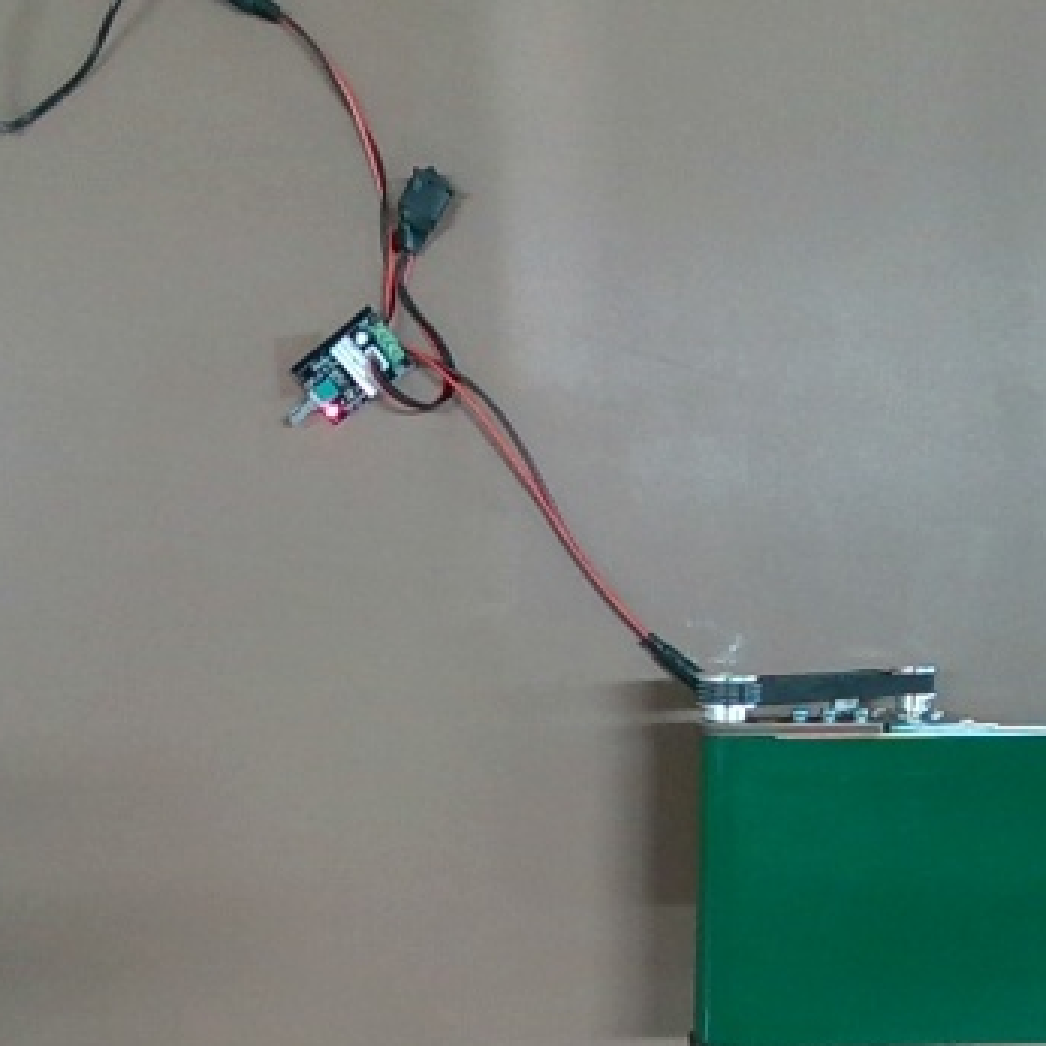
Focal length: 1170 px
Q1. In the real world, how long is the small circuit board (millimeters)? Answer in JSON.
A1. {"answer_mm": 66}

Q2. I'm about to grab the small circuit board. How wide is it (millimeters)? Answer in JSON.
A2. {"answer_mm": 36}

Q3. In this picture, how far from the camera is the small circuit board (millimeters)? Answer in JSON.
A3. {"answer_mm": 569}

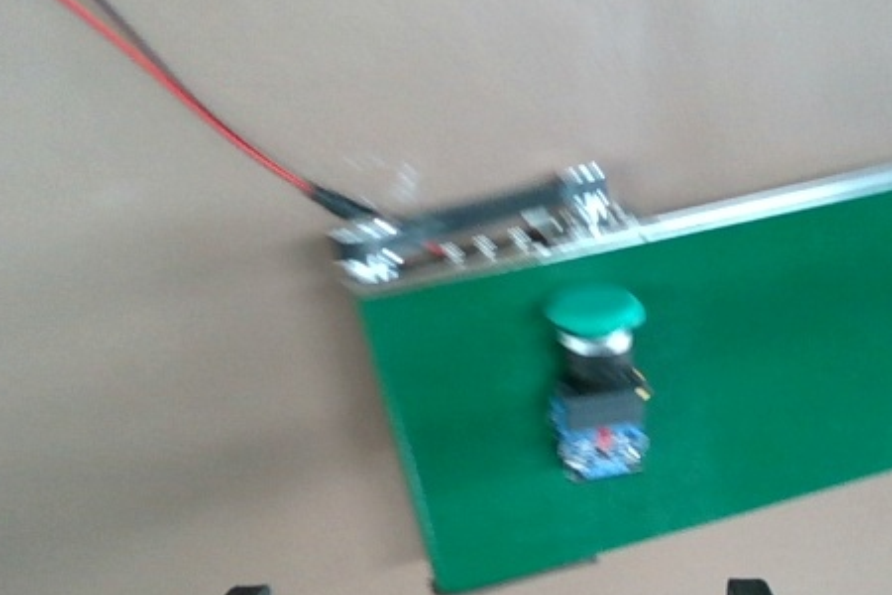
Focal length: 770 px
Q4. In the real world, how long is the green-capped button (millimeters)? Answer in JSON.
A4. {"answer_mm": 42}

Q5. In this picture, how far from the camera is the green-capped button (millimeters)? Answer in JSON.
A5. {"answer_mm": 328}

